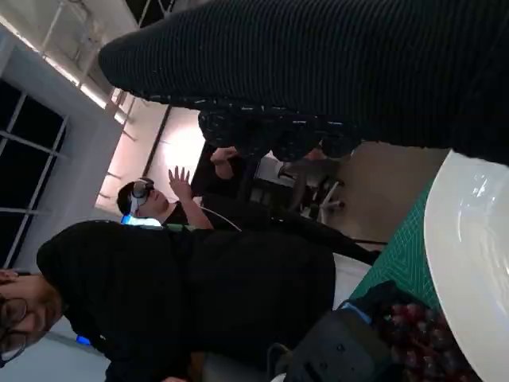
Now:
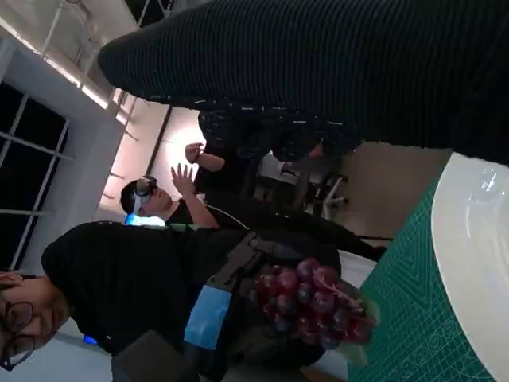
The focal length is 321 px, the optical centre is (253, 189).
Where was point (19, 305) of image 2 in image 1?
[13, 302]
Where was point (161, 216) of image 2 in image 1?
[157, 218]
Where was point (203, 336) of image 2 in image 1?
moved
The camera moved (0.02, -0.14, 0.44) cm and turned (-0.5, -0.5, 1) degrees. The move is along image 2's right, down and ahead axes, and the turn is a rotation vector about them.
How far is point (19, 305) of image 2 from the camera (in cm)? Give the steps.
In image 1: (13, 302)
Lens distortion: small
With the camera's turn undone = (13, 302) rotated by (0.5, 0.5, -1) degrees = (20, 302)
Shift in y = 302 - 305 = -3 px, too small to triangulate
Depth ≈ 55.8 cm
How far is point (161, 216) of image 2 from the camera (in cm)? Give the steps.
In image 1: (157, 218)
Lens distortion: small
With the camera's turn undone = (157, 218) rotated by (0.5, 0.5, -1) degrees = (161, 217)
Shift in y = 217 - 216 = 1 px, too small to triangulate
Depth ≈ 123.5 cm
